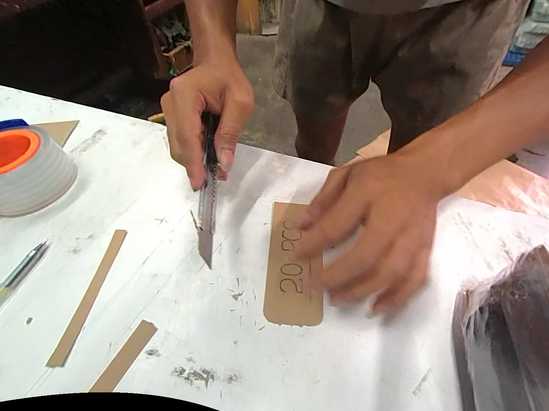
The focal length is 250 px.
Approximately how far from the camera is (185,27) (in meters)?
1.313

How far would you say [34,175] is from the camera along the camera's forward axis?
10.32 inches

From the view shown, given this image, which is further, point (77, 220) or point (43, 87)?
point (43, 87)

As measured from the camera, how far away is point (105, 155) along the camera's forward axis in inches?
13.09

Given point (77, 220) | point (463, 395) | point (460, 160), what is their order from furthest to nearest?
point (77, 220), point (460, 160), point (463, 395)

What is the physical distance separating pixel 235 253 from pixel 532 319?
19.8 centimetres

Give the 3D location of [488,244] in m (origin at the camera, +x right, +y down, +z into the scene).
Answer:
(0.191, 0.035, 0.223)

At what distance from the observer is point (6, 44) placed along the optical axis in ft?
2.444

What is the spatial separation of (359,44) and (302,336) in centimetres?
45.3

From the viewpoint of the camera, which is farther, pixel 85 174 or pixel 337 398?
pixel 85 174

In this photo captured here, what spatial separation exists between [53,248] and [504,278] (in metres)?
0.368

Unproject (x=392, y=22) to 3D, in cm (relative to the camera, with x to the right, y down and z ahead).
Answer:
(17.9, -27.7, 37.8)

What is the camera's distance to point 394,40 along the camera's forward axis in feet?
1.289

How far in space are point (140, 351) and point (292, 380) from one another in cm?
11.6

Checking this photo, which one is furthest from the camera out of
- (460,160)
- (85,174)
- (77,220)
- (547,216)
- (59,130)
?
(547,216)

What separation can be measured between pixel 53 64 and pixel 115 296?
3.911ft

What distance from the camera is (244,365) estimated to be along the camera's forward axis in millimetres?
181

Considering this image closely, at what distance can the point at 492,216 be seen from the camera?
23.9 centimetres

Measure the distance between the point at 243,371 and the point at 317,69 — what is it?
19.86 inches

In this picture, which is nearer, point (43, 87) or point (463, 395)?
point (463, 395)

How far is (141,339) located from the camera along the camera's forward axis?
19.5cm

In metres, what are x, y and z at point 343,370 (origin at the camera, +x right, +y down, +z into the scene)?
(0.048, 0.116, 0.176)

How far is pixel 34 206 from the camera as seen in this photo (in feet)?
0.907
